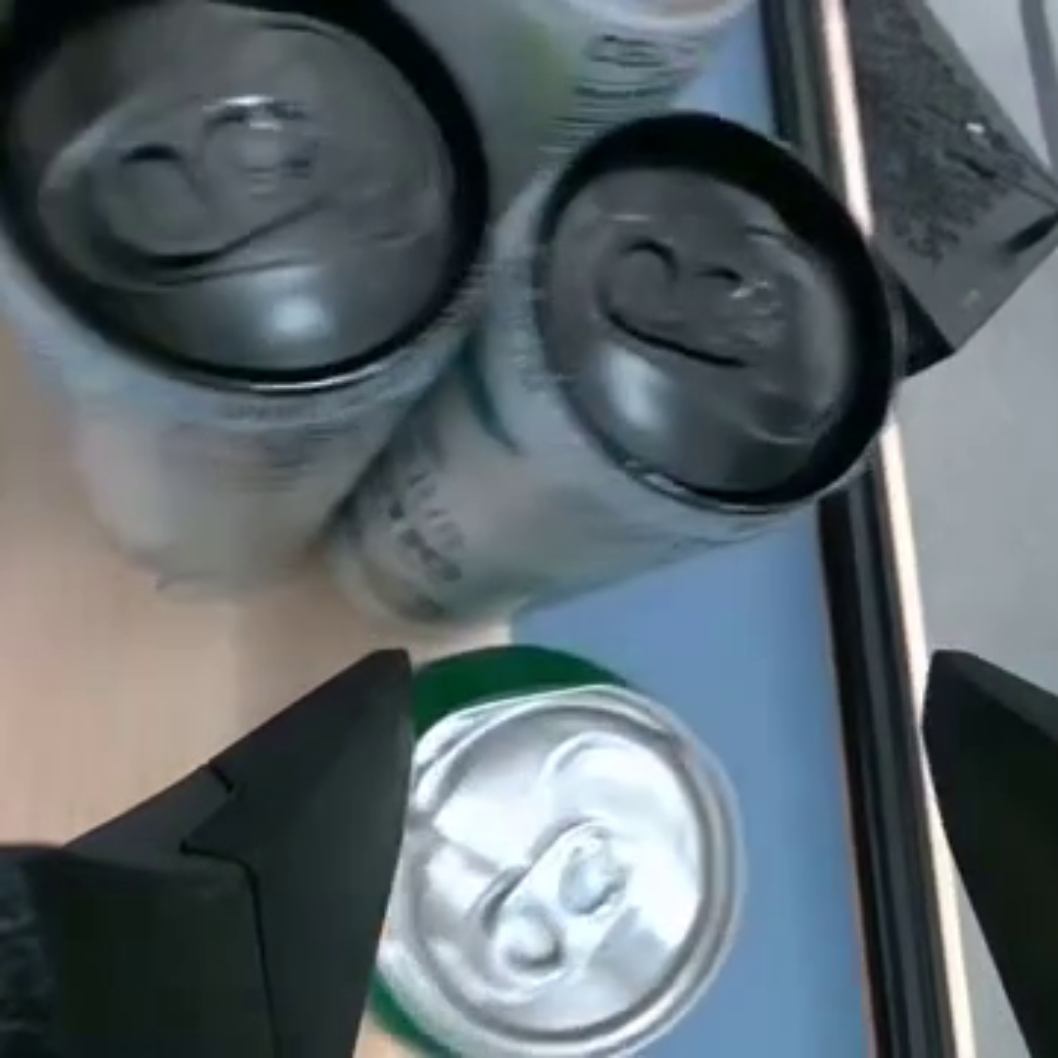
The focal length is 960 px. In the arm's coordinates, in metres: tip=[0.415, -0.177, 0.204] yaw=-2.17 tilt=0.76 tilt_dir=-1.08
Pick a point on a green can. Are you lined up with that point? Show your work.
Green can: pixel (553, 853)
Where the gripper would land if lowered straight down: (571, 724)
Error right in the picture ≈ -0.003 m
Error up in the picture ≈ -0.018 m
Picture right, in the arm's axes = (cos(yaw), sin(yaw)) = (cos(-2.17), sin(-2.17)) = (-0.564, -0.826)
Picture up, in the arm's axes = (-sin(yaw), cos(yaw)) = (0.826, -0.564)
Move = error right · picture right + error up · picture up = -0.003 · (-0.564, -0.826) + (-0.018) · (0.826, -0.564) = (-0.013, 0.013) m
Goal = tip + move = (0.415, -0.177) + (-0.013, 0.013) = (0.402, -0.164) m
Length of the move = √((-0.013)² + 0.013²) = 0.018 m
Lined up (within 0.02 m)? 0.018 < 0.02, so yes
